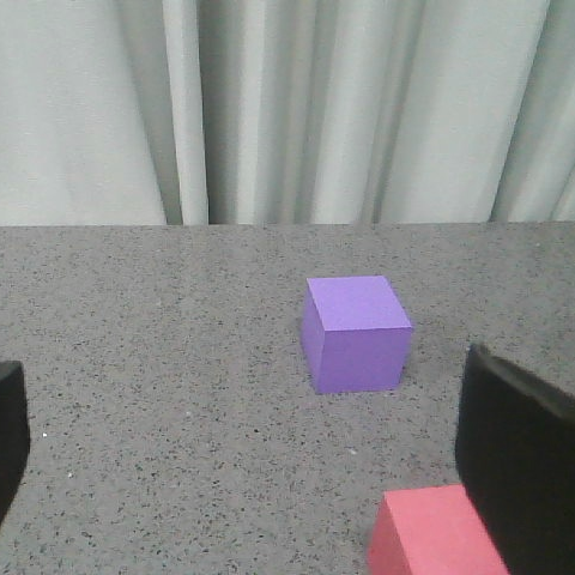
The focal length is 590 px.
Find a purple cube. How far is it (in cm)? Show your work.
Location: (356, 326)
Edge pixels: (355, 276), (359, 389)
Span in pixels = √((359 - 355)² + (389 - 276)²) = 113 px
Real span ≈ 8.2 cm
Distance from the camera = focal length × real span / span in pixels = 590 × 8.2 / 113 = 42.8 cm
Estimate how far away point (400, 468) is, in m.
0.370
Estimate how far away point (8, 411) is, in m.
0.088
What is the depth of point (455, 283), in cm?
54.3
